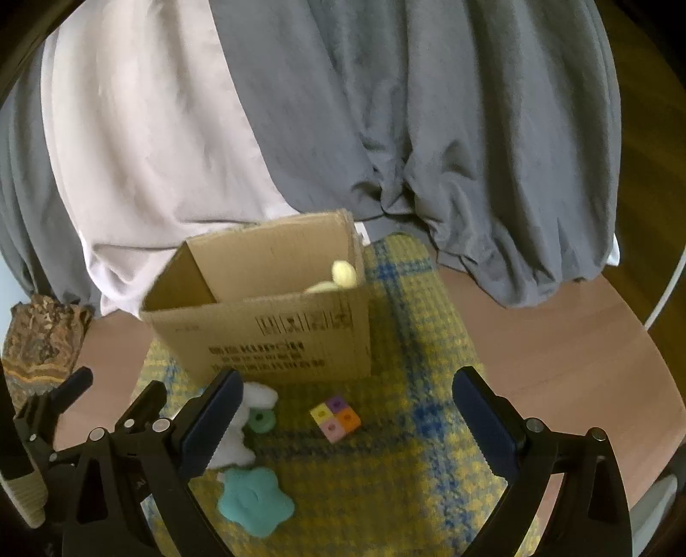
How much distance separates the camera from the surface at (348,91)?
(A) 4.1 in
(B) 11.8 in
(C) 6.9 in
B
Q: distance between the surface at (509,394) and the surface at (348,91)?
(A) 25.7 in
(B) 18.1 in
B
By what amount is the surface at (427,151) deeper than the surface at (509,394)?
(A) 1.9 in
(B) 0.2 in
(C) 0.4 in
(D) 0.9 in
A
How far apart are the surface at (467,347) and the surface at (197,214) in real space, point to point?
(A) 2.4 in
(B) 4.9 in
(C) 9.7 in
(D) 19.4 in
D
